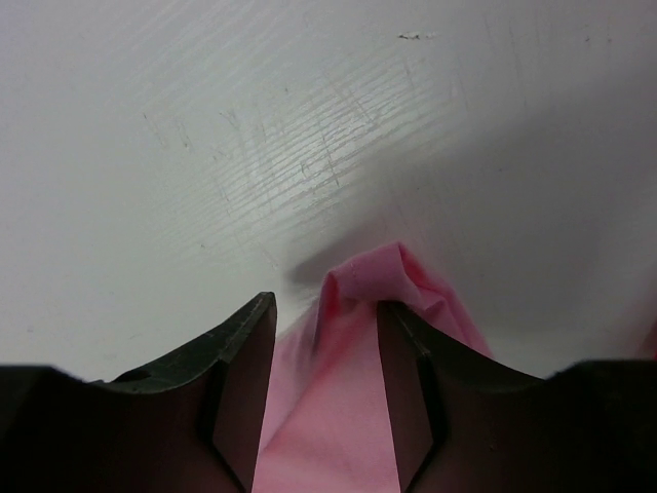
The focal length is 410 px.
How far off is point <235, 44> from point <648, 231>? [centimetres] Roughly is fine.
It's about 14 cm.
distance camera point <354, 120>
[centimetres] Roughly is fine.
13 cm from the camera.
Could you estimate how far point <531, 244> is from the camera? [centimetres] Roughly is fine.
Roughly 13 cm.
Can you measure point <607, 126> to point <318, 99>? [centimetres] Roughly is fine.
~9 cm
point <235, 44> vs point <607, 126>, which is further away
Point <235, 44> is farther.
How much extra distance from the camera does point <364, 391> have compared with point <318, 99>? [centimetres] Roughly is fine.
Around 3 cm, I think.
